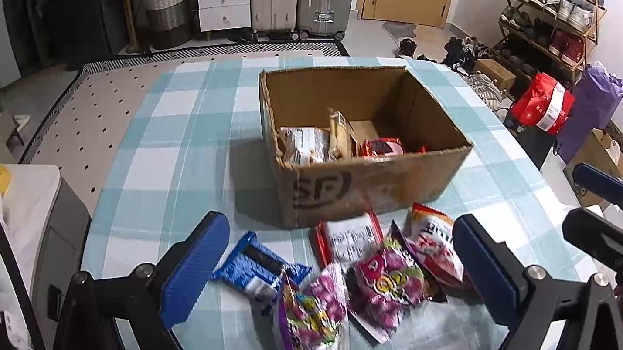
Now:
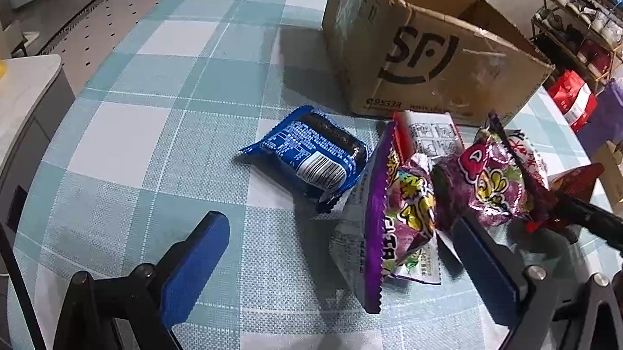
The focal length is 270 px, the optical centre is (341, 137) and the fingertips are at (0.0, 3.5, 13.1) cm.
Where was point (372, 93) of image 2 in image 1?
[296, 217]
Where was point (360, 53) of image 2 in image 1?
[279, 190]
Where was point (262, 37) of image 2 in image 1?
[215, 159]
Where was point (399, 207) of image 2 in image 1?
[300, 318]
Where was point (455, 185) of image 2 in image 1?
[361, 285]
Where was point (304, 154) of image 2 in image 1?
[247, 279]
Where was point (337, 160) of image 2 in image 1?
[268, 282]
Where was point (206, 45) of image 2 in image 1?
[173, 175]
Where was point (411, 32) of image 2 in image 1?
[305, 181]
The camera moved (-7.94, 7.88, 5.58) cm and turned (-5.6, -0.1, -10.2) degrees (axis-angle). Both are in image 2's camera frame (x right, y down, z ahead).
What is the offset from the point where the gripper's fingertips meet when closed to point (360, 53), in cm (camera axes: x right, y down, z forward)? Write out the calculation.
In image 1: (279, 190)
Lens distortion: small
Corrected for the turn = (279, 190) rotated by (5.6, 0.1, 10.2) degrees = (274, 152)
Shift in y = 152 - 53 = 99 px
Pixels from centre = 152 - 137 = 15 px
Depth = (focal length * move down - pixels from centre * move ahead) / shift = (270 * 7.88 - 15 * 5.58) / 99 = (2127.6 - 83.7) / 99 = 2043.9 / 99 = 20.6 cm
Right of the camera: about 1.6 cm
Down from the camera: about -6.6 cm
From the fingertips = (right, down, depth) - fingertips = (1.6, -6.6, 20.6) - (0.0, 3.5, 13.1) = (1.6, -10.1, 7.5) cm
Would the fingertips close on that exact spot? no
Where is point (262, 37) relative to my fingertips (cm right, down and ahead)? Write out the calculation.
In image 1: (215, 159)
Lens distortion: too large to triangulate
Depth: about 27.4 cm
Right of the camera: about -8.7 cm
Down from the camera: about -11.0 cm
From the fingertips = (right, down, depth) - fingertips = (-8.7, -11.0, 27.4) - (0.0, 3.5, 13.1) = (-8.7, -14.5, 14.3) cm
Would the fingertips close on that exact spot? no
